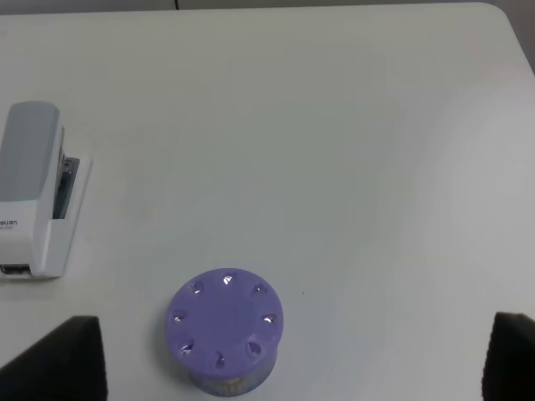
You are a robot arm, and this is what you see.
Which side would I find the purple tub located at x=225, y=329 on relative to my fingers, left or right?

left

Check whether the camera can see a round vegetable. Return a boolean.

false

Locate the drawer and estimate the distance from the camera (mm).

not in this picture

